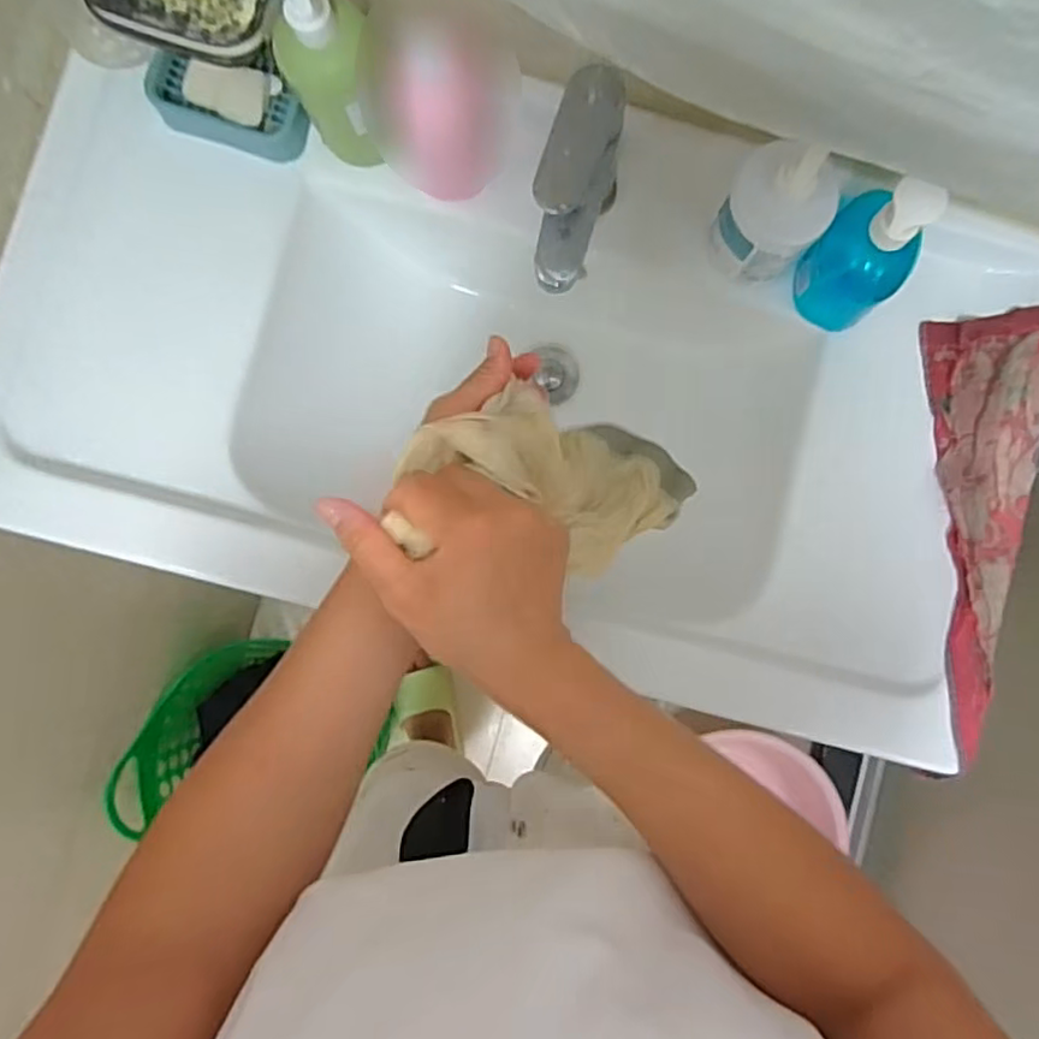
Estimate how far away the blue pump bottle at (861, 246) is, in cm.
57.1
